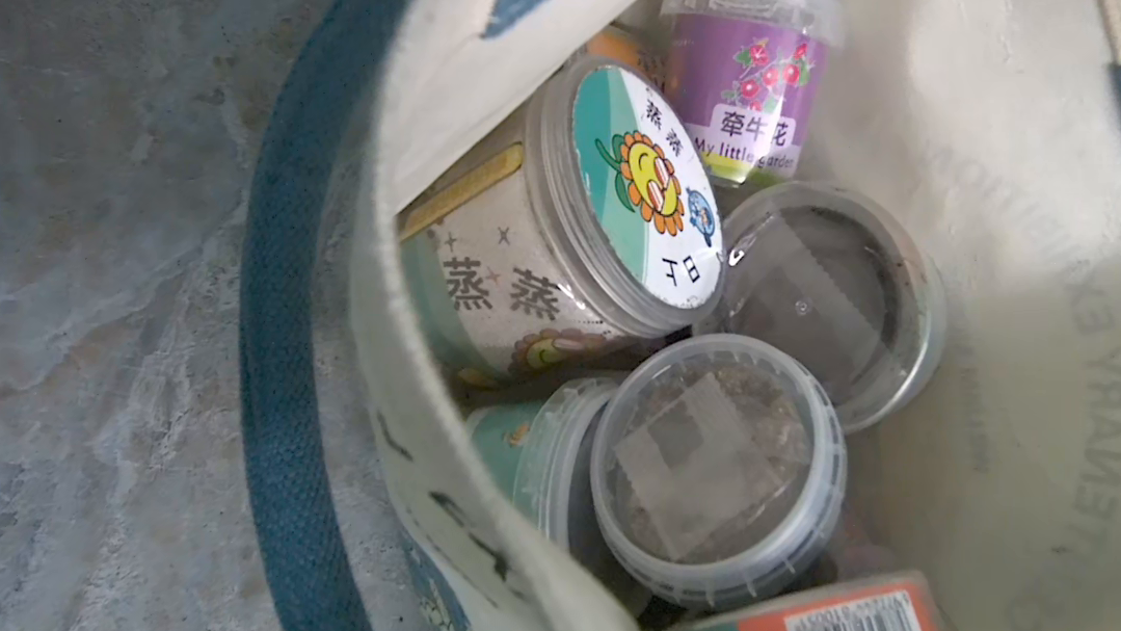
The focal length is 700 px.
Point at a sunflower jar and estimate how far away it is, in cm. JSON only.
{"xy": [562, 253], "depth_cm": 20.8}
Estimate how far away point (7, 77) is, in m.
0.243
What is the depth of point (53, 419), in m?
0.230
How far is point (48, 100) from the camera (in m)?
0.246
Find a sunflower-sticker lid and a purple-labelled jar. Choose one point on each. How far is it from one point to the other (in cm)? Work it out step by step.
Sunflower-sticker lid: pixel (645, 180), depth ~ 22.0 cm
Purple-labelled jar: pixel (756, 32), depth ~ 24.5 cm
Gap across the image ~ 6.5 cm
Depth gap = 24.5 - 22.0 = 2.5 cm
Total distance = sqrt(gap across the image**2 + depth gap**2) = sqrt(6.5**2 + 2.5**2) = 7.0 cm
